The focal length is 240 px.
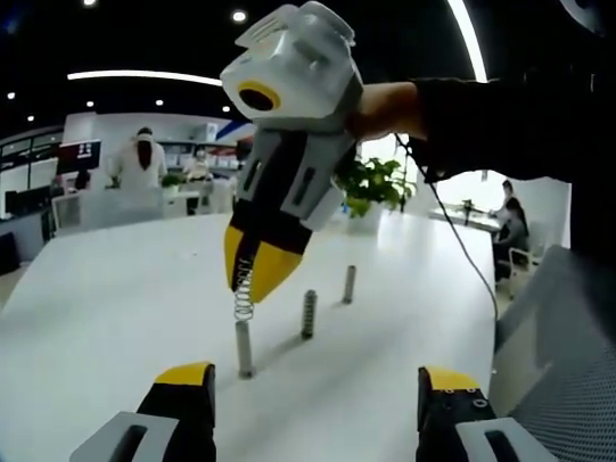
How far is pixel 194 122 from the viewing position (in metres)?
4.29

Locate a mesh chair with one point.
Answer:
[600,395]

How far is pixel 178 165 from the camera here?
4.08 metres

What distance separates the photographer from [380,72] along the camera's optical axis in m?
3.08

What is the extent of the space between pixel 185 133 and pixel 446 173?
17.091 ft

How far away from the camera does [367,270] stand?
0.51 metres

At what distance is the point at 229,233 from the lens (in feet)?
0.60

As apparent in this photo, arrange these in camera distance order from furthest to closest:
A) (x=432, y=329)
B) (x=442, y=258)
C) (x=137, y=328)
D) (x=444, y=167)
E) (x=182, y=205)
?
(x=182, y=205) > (x=442, y=258) > (x=432, y=329) > (x=137, y=328) > (x=444, y=167)

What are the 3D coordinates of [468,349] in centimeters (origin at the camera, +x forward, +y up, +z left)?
(22.8, -14.6, -20.3)

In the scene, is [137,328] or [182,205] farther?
[182,205]

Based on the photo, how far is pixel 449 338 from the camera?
0.26 meters

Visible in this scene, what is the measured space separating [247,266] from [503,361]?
37.0cm

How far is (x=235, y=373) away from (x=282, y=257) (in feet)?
0.44

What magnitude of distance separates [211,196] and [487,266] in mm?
2839

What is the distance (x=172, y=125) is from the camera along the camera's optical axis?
402.0cm

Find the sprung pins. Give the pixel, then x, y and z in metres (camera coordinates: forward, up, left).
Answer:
(309, 314), at (0.258, -0.093, -0.001)

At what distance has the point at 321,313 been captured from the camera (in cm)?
32.0

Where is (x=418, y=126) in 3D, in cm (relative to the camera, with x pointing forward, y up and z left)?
(18.7, 9.7, -9.7)

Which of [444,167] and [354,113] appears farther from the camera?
[444,167]

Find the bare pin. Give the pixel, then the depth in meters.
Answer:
(244, 348), 0.183 meters
